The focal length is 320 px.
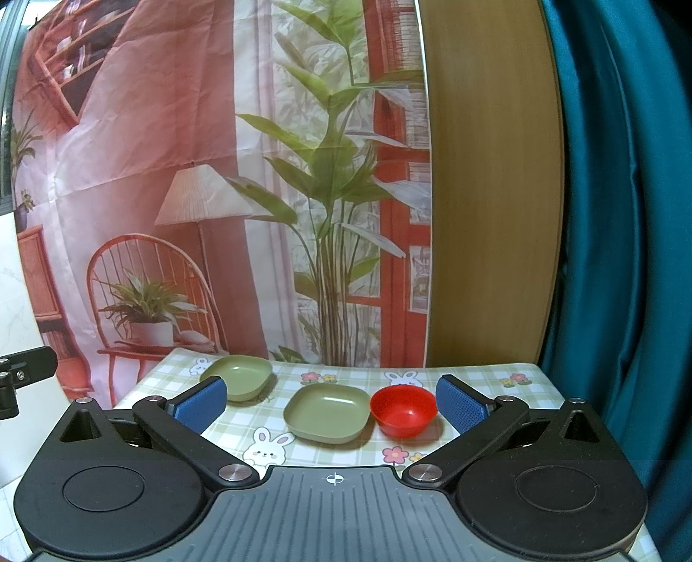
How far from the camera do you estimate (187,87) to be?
20.95 inches

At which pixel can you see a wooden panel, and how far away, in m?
[489, 216], 0.618 m

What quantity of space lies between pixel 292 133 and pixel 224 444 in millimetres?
590

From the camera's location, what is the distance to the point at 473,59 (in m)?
0.496

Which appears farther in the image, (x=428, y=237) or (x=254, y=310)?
(x=254, y=310)

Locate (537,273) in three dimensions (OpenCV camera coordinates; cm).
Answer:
(46.5, -6.6, 61.8)

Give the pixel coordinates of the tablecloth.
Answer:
(472,381)

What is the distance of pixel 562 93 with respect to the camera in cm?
44.2

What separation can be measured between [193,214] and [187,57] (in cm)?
37.0

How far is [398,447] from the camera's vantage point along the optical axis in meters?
0.478

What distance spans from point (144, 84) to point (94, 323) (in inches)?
26.54

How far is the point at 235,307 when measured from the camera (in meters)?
0.754

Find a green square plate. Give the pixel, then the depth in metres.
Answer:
[237,381], 0.664 metres

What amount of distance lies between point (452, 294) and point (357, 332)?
235 millimetres

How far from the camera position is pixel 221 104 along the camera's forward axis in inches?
21.63

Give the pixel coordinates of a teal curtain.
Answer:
[627, 216]

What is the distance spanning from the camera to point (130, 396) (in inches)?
23.37

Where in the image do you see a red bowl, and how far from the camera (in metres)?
(403, 410), 0.550 metres

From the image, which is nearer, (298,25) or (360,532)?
(360,532)

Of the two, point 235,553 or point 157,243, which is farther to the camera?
point 157,243

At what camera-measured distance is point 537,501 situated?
4.1cm

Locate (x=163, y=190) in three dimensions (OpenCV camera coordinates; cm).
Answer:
(-37.3, -24.9, 62.2)
